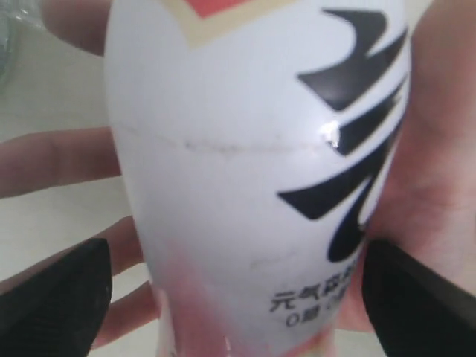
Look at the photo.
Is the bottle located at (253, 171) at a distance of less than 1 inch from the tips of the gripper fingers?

no

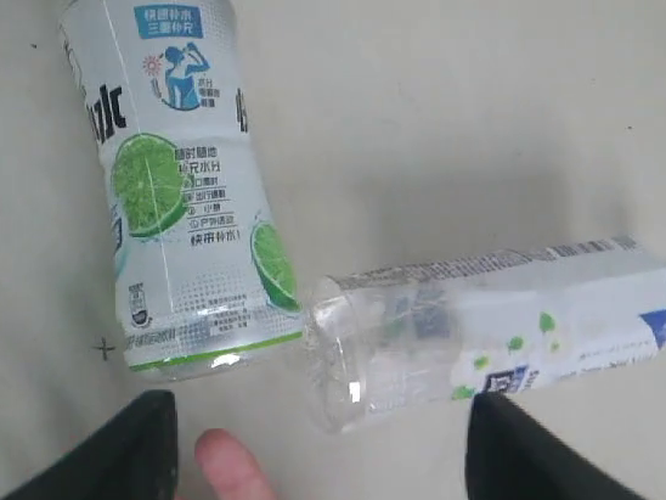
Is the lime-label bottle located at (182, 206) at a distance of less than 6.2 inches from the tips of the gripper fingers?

yes

